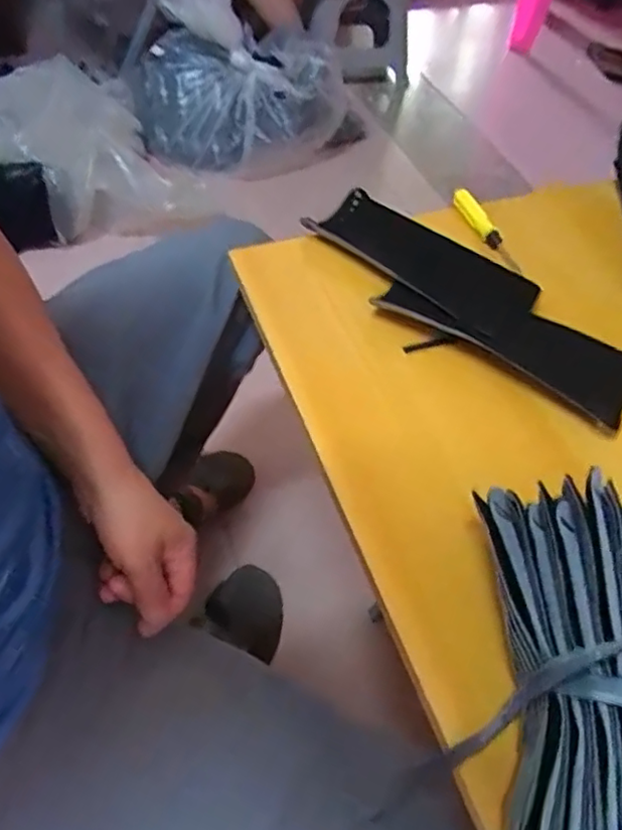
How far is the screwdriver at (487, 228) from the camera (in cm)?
56.5
